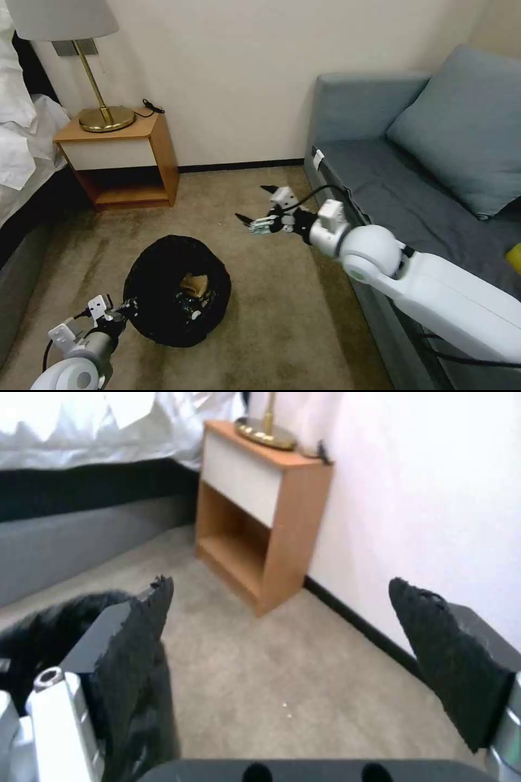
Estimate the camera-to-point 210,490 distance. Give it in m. 1.091
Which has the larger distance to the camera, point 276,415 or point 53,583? point 276,415
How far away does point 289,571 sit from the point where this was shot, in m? 1.049
